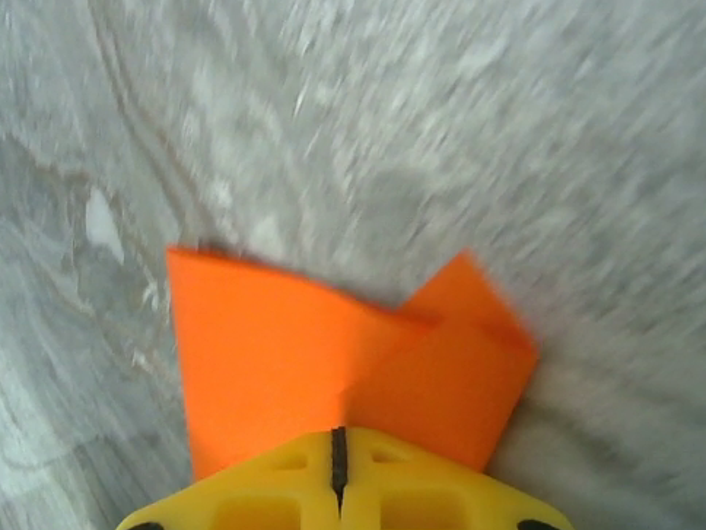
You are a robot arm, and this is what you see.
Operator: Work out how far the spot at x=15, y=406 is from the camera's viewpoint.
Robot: Roughly 25.5 cm
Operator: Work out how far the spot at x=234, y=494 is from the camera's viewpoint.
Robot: Roughly 7.1 cm
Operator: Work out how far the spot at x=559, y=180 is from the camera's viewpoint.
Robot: Roughly 6.3 cm
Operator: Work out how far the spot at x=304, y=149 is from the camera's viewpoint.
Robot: Roughly 8.9 cm
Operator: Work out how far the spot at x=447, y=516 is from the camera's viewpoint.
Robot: Roughly 7.3 cm
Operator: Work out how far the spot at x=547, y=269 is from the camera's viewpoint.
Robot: Roughly 6.6 cm
